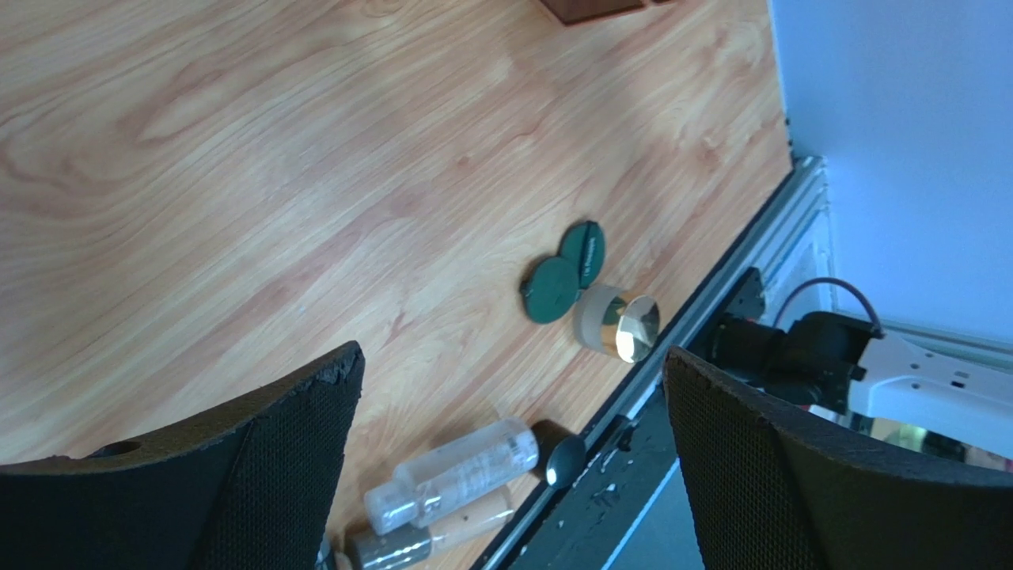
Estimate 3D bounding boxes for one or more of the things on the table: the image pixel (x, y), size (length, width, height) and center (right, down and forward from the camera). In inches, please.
- clear plastic bottle: [422, 490]; [4.5, 1.3, 1.6]; [-1.5, 4.7, 13.2] in

